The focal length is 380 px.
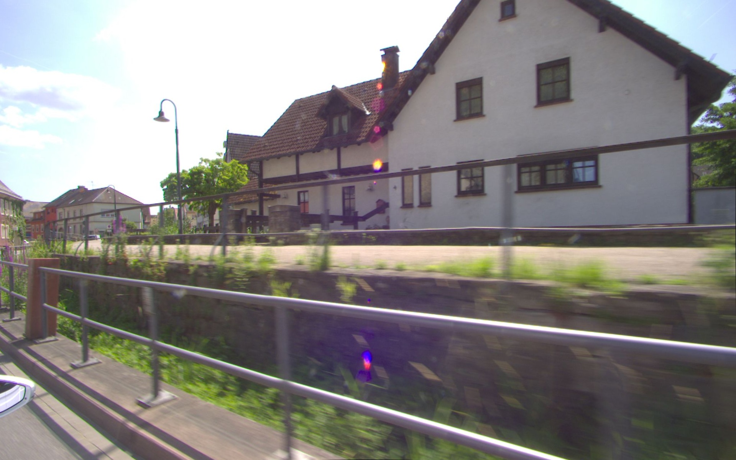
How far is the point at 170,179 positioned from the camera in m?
25.1

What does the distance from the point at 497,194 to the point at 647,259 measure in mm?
8372

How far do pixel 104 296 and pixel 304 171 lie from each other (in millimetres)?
10844

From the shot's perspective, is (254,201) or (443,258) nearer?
(443,258)

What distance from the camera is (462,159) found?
43.4 ft

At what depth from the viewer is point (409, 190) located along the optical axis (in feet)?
52.1

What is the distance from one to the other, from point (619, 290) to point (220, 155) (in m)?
27.9

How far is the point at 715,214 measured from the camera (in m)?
9.76

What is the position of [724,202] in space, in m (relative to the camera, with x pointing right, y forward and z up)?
(9.14, 9.67, 0.85)

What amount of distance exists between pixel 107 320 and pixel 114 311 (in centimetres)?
26

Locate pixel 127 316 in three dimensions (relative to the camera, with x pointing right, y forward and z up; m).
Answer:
(-4.40, 6.87, -1.39)

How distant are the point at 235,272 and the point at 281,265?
1.87ft

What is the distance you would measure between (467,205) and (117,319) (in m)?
10.5

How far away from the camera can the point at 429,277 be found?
339 cm

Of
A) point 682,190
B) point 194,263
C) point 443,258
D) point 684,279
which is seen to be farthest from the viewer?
point 682,190

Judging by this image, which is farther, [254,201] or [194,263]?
[254,201]

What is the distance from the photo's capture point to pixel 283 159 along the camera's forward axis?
18.0 m

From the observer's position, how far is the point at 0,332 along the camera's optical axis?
19.5 feet

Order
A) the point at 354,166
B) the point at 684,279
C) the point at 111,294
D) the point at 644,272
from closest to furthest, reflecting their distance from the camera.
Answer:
1. the point at 684,279
2. the point at 644,272
3. the point at 111,294
4. the point at 354,166

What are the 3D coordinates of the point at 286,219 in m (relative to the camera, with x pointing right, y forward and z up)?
(-2.34, 10.81, 0.50)

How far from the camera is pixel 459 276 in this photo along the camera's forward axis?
3384 mm

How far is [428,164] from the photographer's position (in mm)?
13872
